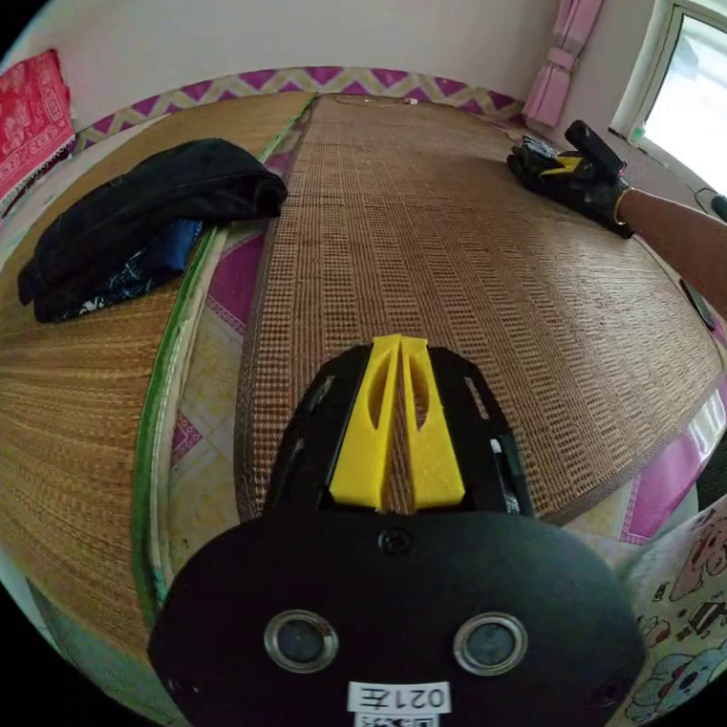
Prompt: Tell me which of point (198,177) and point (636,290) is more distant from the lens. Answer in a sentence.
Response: Between point (198,177) and point (636,290), the one lying at greater depth is point (636,290).

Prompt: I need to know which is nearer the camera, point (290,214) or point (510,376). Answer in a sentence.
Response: Of the two, point (290,214) and point (510,376), the one nearest the camera is point (510,376).

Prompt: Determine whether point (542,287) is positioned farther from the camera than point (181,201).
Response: yes

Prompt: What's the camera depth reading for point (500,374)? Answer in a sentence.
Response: The camera sees point (500,374) at a depth of 25.0 cm.

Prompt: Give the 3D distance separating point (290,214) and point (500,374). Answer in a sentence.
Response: From point (290,214) to point (500,374) it is 36.7 cm.

